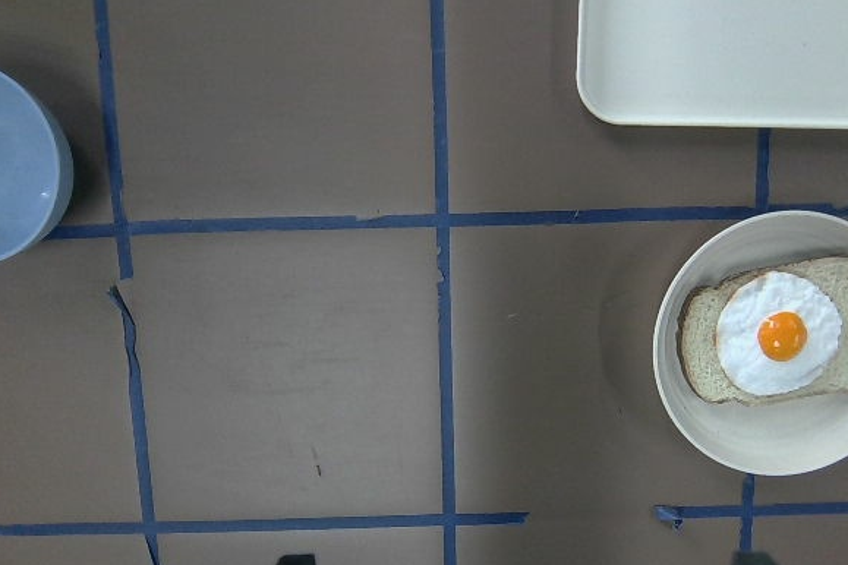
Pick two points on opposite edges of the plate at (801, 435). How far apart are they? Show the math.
True size: about 20.0 cm
Edge pixels: (785, 211), (785, 474)
Size in the image = 474 - 211 = 263 px
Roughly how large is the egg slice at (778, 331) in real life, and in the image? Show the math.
True size: about 9.2 cm
Edge pixels: (730, 380), (820, 290)
Size in the image = sqrt((820 - 730)^2 + (380 - 290)^2) = 127 px
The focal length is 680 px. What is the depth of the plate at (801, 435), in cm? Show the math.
Depth = focal length * true size / size in the image = 680 * 20.0 / 263 = 51.7 cm
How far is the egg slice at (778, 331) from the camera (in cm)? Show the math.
Depth = focal length * true size / size in the image = 680 * 9.2 / 127 = 49.3 cm
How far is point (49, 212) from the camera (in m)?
0.469
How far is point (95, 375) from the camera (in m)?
0.525
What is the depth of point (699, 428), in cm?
52.2
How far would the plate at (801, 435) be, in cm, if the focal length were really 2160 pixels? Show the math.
Depth = focal length * true size / size in the image = 2160 * 20.0 / 263 = 164.3 cm
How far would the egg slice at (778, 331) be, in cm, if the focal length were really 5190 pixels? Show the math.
Depth = focal length * true size / size in the image = 5190 * 9.2 / 127 = 376.0 cm
